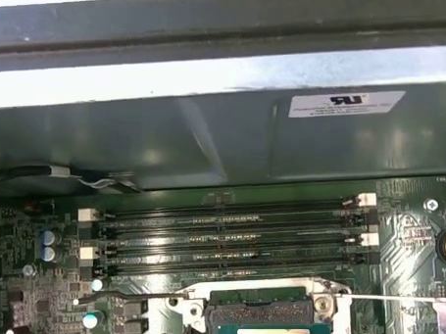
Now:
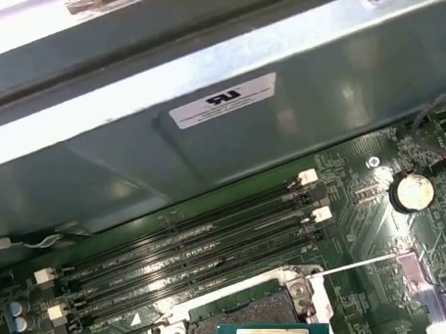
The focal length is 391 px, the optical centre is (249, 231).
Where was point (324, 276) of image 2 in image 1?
[353, 299]
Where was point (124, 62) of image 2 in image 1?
[301, 38]
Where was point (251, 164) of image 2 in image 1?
[317, 170]
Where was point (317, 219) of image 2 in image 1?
[363, 243]
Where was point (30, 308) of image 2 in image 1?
[61, 241]
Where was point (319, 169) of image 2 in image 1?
[377, 196]
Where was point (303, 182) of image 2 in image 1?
[360, 203]
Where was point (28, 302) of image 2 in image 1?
[61, 235]
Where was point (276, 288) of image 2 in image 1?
[302, 296]
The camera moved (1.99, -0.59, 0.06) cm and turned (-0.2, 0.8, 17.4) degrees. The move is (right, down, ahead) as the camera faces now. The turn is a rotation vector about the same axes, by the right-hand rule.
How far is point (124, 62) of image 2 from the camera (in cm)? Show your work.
Same point in image 1: (301, 38)
Lens distortion: small
With the camera's turn undone = (301, 38) rotated by (0.2, -0.8, -17.4) degrees = (235, 31)
Parallax in x = 235 - 124 = 111 px
Pixels from centre = 235 - 249 = -14 px
Depth = (focal length · move right - pixels from centre · move ahead) / parallax = (391 · 1.99 - (-14) · 0.06) / 111 = (778.09 - (-0.84)) / 111 = 778.93 / 111 = 7.0 cm
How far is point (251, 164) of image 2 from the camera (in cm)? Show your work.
Same point in image 1: (317, 170)
Lens distortion: small
With the camera's turn undone = (317, 170) rotated by (0.2, -0.8, -17.4) degrees = (290, 152)
Parallax in x = 290 - 251 = 39 px
Pixels from centre = 290 - 249 = 41 px
Depth = (focal length · move right - pixels from centre · move ahead) / parallax = (391 · 1.99 - 41 · 0.06) / 39 = (778.09 - 2.46) / 39 = 775.63 / 39 = 19.9 cm
